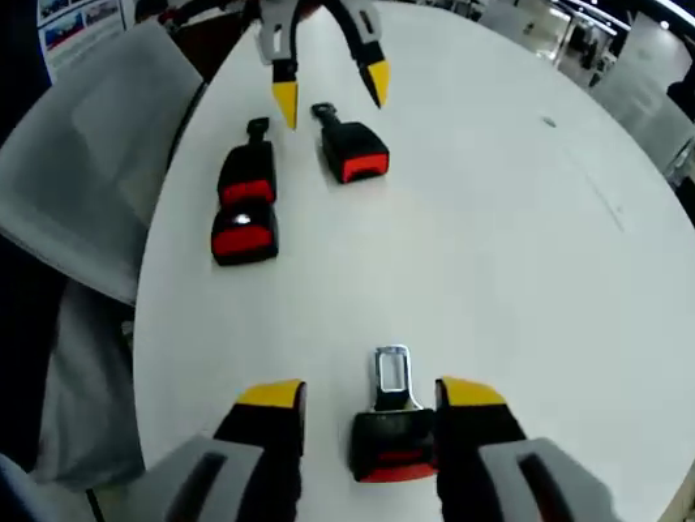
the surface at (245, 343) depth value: 176 millimetres.
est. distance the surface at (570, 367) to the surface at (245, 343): 259 millimetres.
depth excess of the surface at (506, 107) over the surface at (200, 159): 95 millimetres.
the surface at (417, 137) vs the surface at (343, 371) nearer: The surface at (343, 371).
